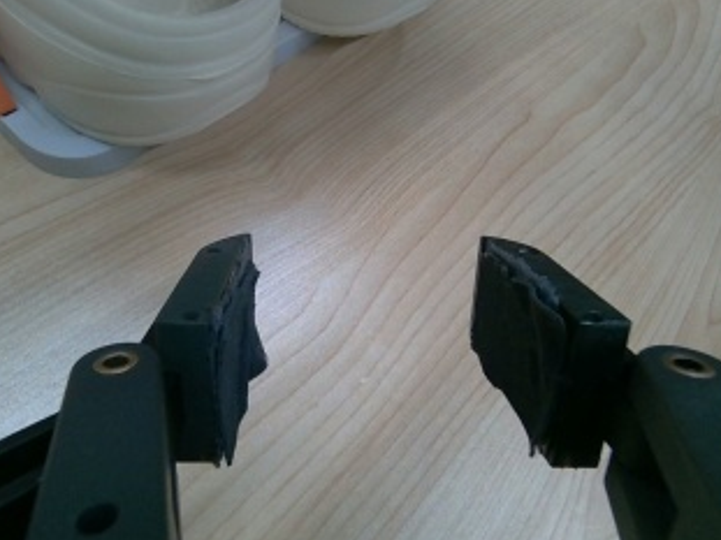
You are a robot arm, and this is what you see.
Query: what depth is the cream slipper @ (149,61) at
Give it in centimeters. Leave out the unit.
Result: 13.7
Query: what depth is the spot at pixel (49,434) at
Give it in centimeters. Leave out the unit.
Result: 6.5
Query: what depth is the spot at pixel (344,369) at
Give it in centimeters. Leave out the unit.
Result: 17.6
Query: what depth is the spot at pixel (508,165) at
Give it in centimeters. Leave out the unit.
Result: 24.4
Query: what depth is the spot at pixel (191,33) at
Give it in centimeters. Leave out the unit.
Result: 13.6
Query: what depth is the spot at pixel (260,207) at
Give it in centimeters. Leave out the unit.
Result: 19.1
